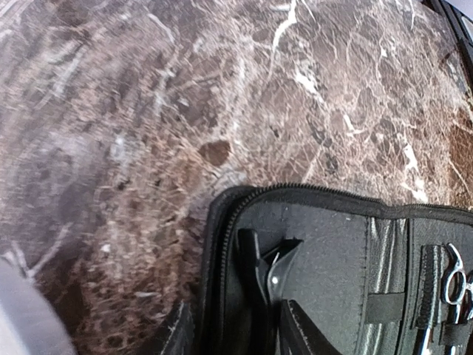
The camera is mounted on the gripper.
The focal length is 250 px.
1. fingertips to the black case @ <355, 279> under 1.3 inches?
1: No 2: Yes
1
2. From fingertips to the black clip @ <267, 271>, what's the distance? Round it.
1 inch.
